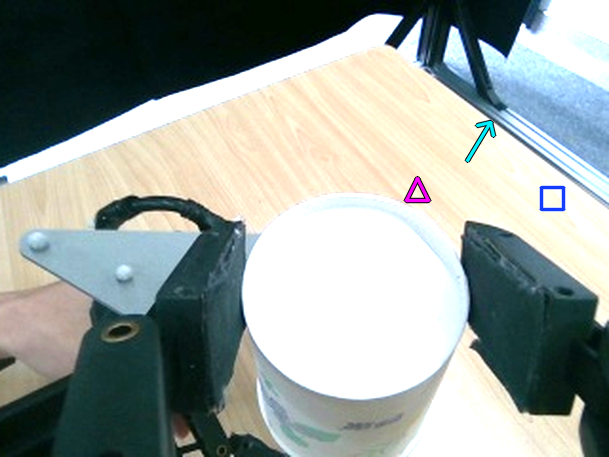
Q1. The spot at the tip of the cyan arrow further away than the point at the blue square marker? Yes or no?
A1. yes

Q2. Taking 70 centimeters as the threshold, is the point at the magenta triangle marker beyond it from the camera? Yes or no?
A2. no

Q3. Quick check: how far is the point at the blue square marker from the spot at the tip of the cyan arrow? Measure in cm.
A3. roughly 12.5 centimeters

